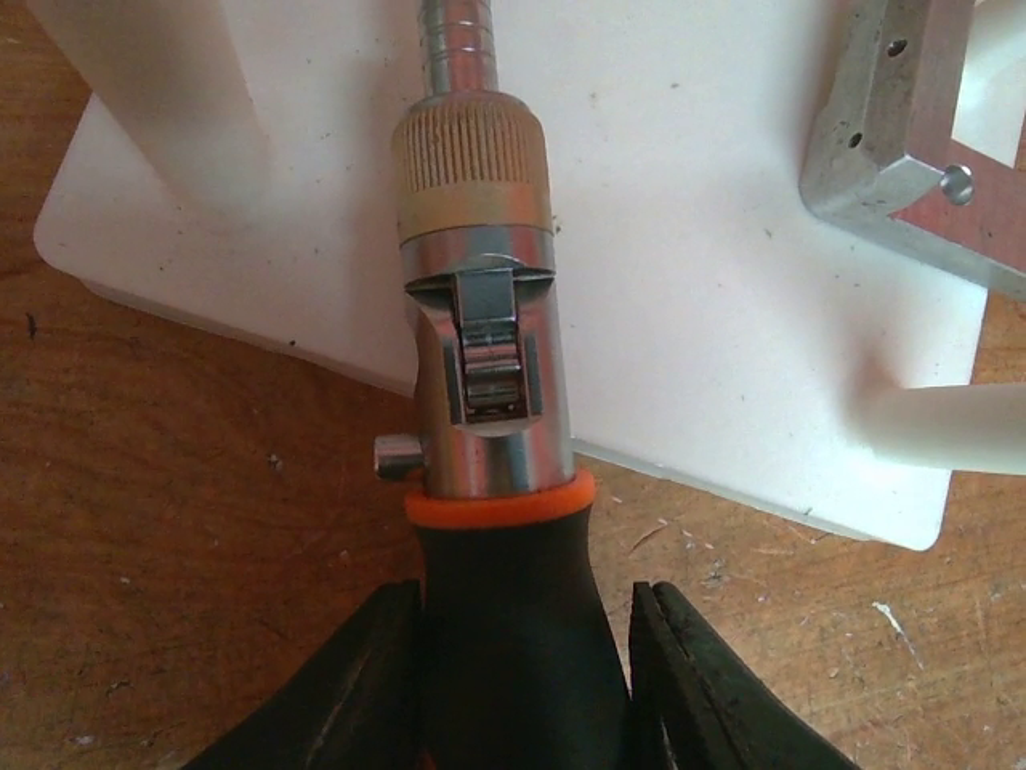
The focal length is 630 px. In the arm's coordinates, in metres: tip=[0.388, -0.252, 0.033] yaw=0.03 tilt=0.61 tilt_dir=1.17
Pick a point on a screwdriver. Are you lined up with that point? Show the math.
Screwdriver: at (521, 685)
Where the gripper would land, going straight down: (528, 612)
Error right in the picture ≈ -0.005 m
Error up in the picture ≈ -0.005 m
Picture right, in the arm's axes = (cos(yaw), sin(yaw)) = (cos(0.03), sin(0.03)) = (1.000, 0.030)
Picture up, in the arm's axes = (-sin(yaw), cos(yaw)) = (-0.030, 1.000)
Move = error right · picture right + error up · picture up = -0.005 · (1.000, 0.030) + (-0.005) · (-0.030, 1.000) = (-0.005, -0.005) m
Goal = tip + move = (0.388, -0.252) + (-0.005, -0.005) = (0.383, -0.257) m
Distance to move = √((-0.005)² + (-0.005)²) = 0.007 m
Lined up (within 0.02 m)? 0.007 < 0.02, so yes
